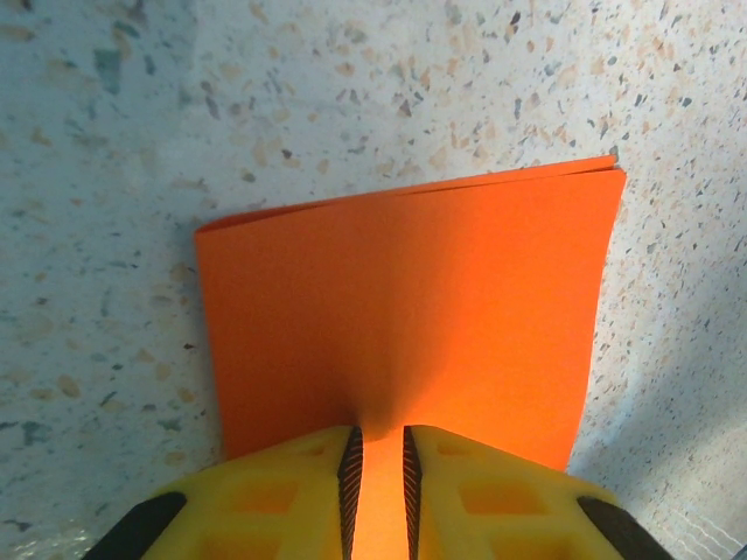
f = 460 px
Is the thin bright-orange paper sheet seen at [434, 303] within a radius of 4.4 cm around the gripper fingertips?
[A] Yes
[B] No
A
